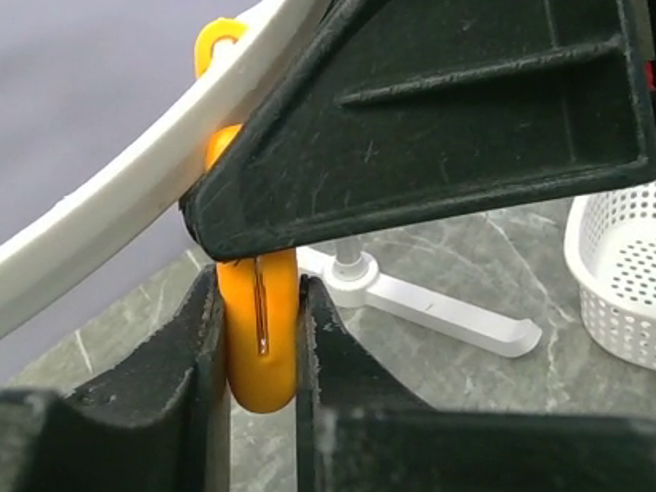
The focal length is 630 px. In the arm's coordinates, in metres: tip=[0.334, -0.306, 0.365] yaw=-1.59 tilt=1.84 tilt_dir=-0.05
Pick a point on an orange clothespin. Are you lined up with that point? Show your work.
Orange clothespin: at (261, 344)
Spot straight below the gripper: (274, 286)
Offset right in the image: about 0.001 m
Offset up in the image: about -0.028 m
Image right, in the arm's axes = (cos(yaw), sin(yaw)) = (cos(-1.59), sin(-1.59)) = (-0.019, -1.000)
Image up, in the arm's axes = (-sin(yaw), cos(yaw)) = (1.000, -0.019)
Move = offset right * image right + offset up * image up = 0.001 * (-0.019, -1.000) + (-0.028) * (1.000, -0.019) = (-0.028, 0.000) m
Target = tip + move = (0.334, -0.306) + (-0.028, 0.000) = (0.306, -0.306) m
Length of the move = sqrt((-0.028)^2 + 0.000^2) = 0.028 m
Lined up (within 0.02 m)? 0.028 >= 0.02, so no
